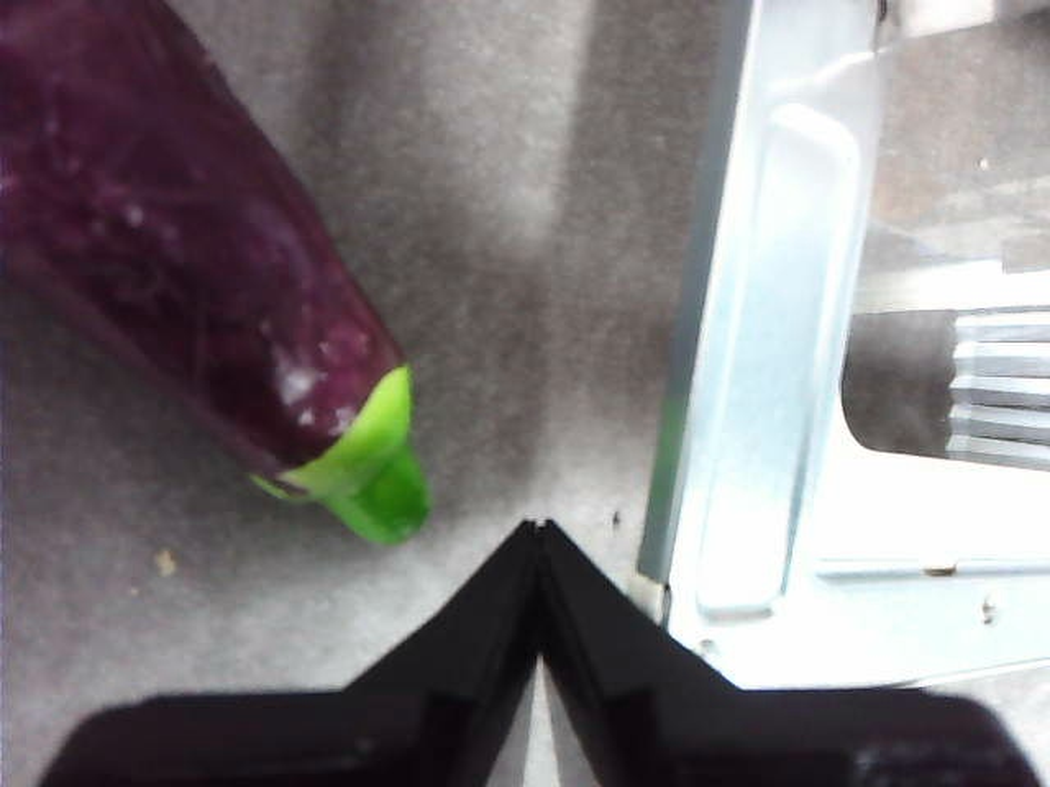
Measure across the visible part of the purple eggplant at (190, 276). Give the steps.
True size ~ 2.9 cm
Edge pixels: (99, 342), (305, 195)
Apparent size = sqrt((305 - 99)**2 + (342 - 195)**2) = 253 px
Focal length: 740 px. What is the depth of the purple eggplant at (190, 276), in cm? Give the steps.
Depth = focal length * true size / apparent size = 740 * 2.9 / 253 = 8.5 cm
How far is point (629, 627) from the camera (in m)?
0.091
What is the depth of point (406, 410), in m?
0.107
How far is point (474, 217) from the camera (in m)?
0.132
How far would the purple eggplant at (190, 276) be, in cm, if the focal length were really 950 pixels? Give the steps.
Depth = focal length * true size / apparent size = 950 * 2.9 / 253 = 10.9 cm
